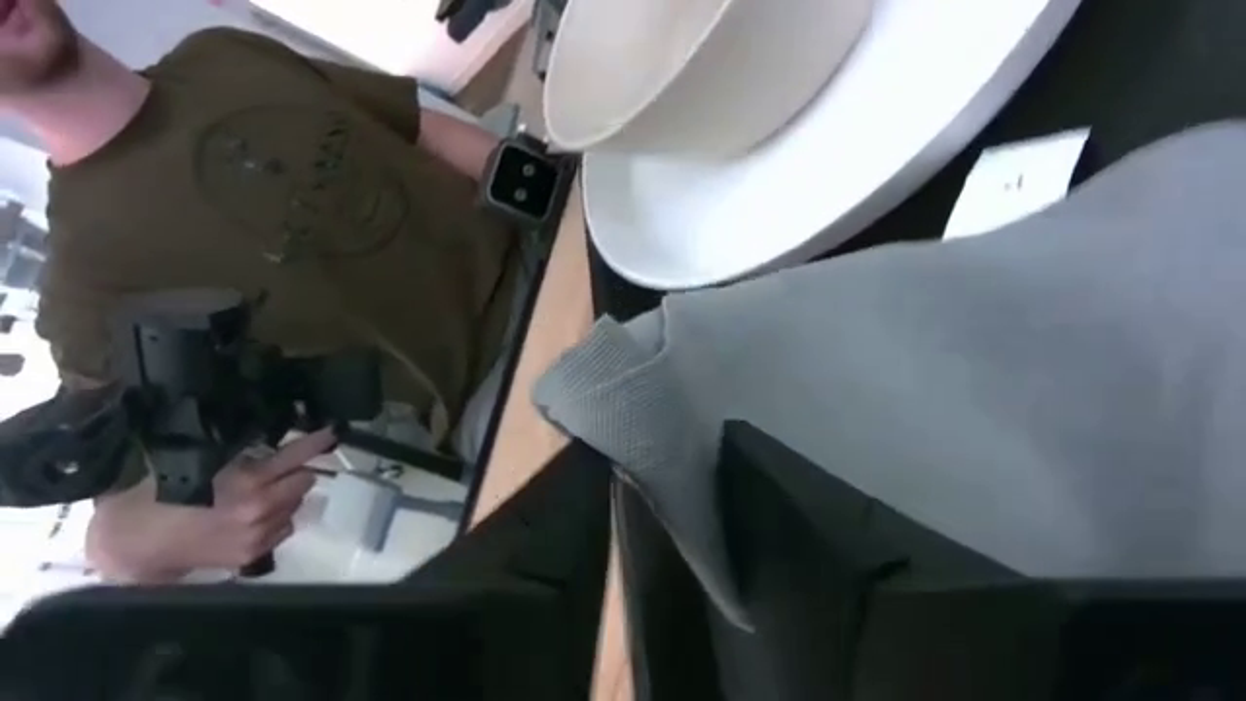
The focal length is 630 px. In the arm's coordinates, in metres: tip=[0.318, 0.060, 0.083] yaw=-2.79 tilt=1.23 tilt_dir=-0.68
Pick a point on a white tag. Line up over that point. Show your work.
White tag: pixel (1019, 178)
Going straight down, the gripper lands at: (963, 540)
Offset right in the picture ≈ 0.042 m
Offset up in the picture ≈ 0.089 m
Picture right, in the arm's axes = (cos(yaw), sin(yaw)) = (cos(-2.79), sin(-2.79)) = (-0.939, -0.344)
Picture up, in the arm's axes = (-sin(yaw), cos(yaw)) = (0.344, -0.939)
Move = offset right × picture right + offset up × picture up = 0.042 × (-0.939, -0.344) + 0.089 × (0.344, -0.939) = (-0.009, -0.098) m
Target = tip + move = (0.318, 0.060) + (-0.009, -0.098) = (0.309, -0.038) m
Length of the move = √((-0.009)² + (-0.098)²) = 0.098 m
Lined up before the move (within 0.02 m)? 0.098 ≥ 0.02, so no
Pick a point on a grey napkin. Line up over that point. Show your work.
Grey napkin: pixel (1032, 396)
Going straight down, the gripper lands at: (963, 540)
Offset right in the picture ≈ 0.031 m
Offset up in the picture ≈ 0.021 m
Picture right, in the arm's axes = (cos(yaw), sin(yaw)) = (cos(-2.79), sin(-2.79)) = (-0.939, -0.344)
Picture up, in the arm's axes = (-sin(yaw), cos(yaw)) = (0.344, -0.939)
Move = offset right × picture right + offset up × picture up = 0.031 × (-0.939, -0.344) + 0.021 × (0.344, -0.939) = (-0.022, -0.030) m
Target = tip + move = (0.318, 0.060) + (-0.022, -0.030) = (0.296, 0.030) m
Length of the move = √((-0.022)² + (-0.030)²) = 0.037 m
Lined up before the move (within 0.02 m)? 0.037 ≥ 0.02, so no
